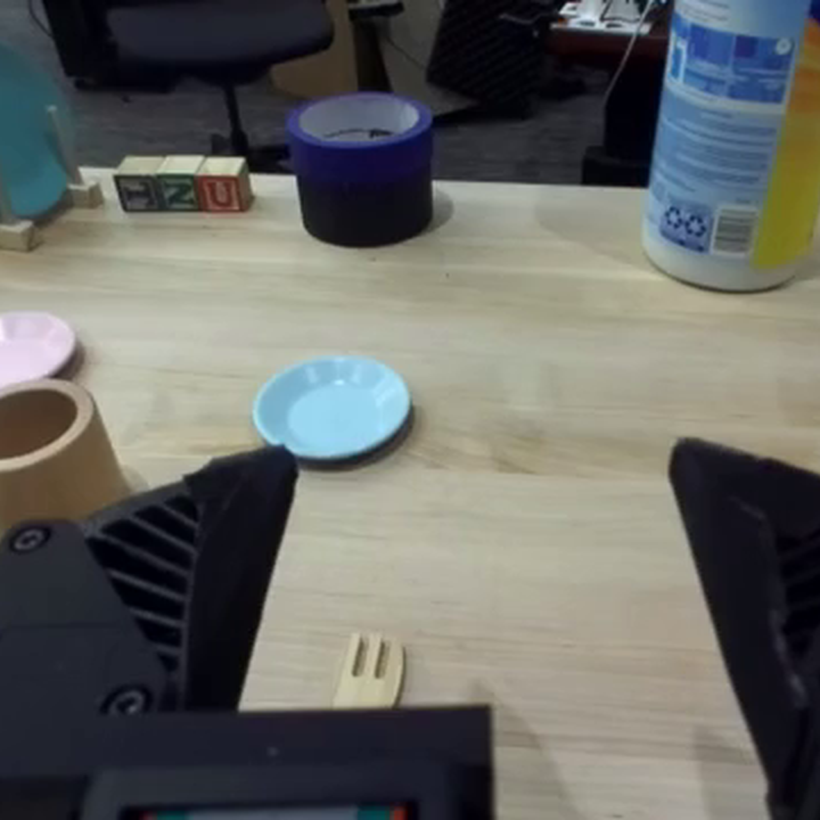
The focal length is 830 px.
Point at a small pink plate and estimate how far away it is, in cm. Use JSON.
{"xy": [14, 349], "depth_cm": 46.8}
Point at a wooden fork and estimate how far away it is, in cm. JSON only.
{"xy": [372, 663], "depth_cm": 31.6}
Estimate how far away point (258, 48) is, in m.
1.95
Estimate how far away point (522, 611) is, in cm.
33.9
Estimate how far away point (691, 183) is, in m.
0.49
